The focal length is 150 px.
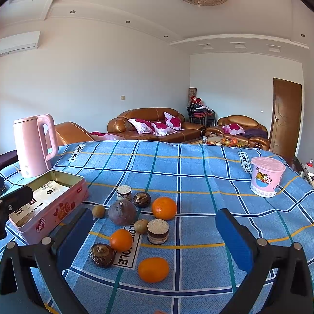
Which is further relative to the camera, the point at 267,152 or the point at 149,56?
the point at 149,56

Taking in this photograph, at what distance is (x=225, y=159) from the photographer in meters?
0.452

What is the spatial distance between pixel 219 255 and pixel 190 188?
0.654 ft

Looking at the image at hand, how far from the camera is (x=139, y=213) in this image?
0.910 ft

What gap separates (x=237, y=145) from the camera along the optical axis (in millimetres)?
1841

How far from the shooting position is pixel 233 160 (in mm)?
449

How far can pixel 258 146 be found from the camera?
2.594 m

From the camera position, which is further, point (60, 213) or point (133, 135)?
point (133, 135)

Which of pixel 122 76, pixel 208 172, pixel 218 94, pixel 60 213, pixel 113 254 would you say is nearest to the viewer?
pixel 113 254

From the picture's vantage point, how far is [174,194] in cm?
33.6

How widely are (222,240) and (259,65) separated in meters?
4.573

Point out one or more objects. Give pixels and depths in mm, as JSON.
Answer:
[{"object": "purple fruit", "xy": [121, 213], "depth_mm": 226}, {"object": "pink cartoon cup", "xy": [267, 176], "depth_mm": 290}, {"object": "blue checked tablecloth", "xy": [200, 174], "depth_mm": 419}]

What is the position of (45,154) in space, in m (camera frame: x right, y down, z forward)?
(-0.410, -0.015, 0.438)

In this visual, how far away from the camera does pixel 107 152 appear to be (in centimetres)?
51.1

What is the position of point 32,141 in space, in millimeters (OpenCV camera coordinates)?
(-431, -63, 379)

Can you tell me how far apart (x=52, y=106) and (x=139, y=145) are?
85.28 inches

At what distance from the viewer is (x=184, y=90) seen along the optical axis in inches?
163.59

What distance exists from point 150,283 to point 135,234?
95mm
